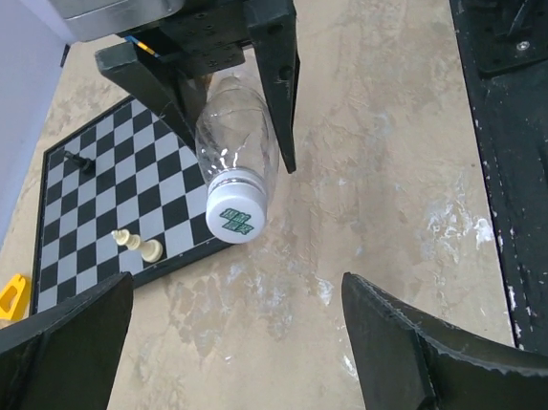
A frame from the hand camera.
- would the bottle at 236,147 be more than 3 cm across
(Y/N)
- Y
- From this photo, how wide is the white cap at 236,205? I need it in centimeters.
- To fit around the white cap at 236,205, the fingers should spread 2.9 cm.
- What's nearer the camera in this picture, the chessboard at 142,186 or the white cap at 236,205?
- Measured from the camera, the closer of the chessboard at 142,186 and the white cap at 236,205 is the white cap.
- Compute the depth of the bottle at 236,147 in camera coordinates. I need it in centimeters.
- Measured from the camera, the bottle at 236,147 is 20.0 cm away.
